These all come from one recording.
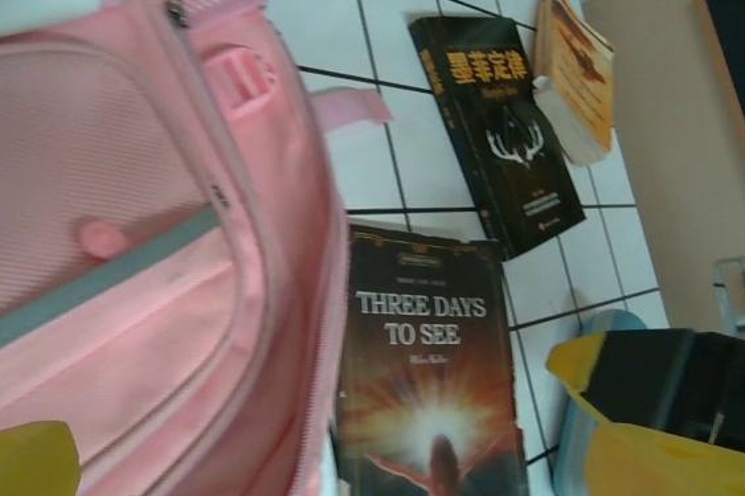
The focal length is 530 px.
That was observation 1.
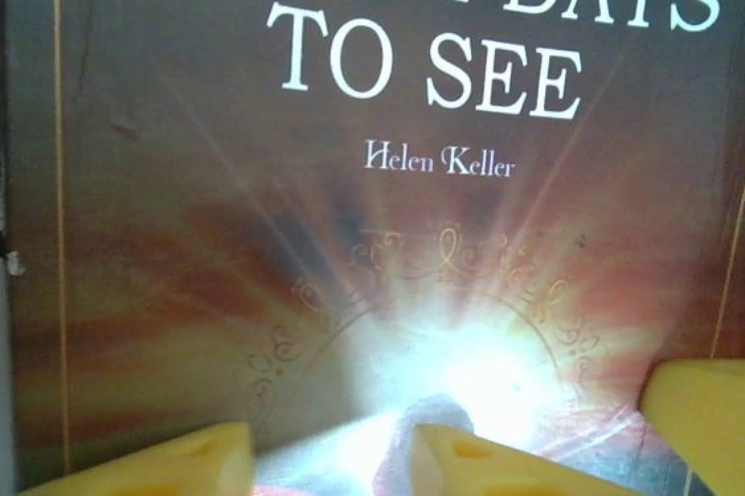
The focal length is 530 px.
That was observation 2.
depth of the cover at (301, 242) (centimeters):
9.2
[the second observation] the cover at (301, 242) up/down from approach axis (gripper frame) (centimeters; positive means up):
+3.4
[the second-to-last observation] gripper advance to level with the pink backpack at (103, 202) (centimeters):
12.3
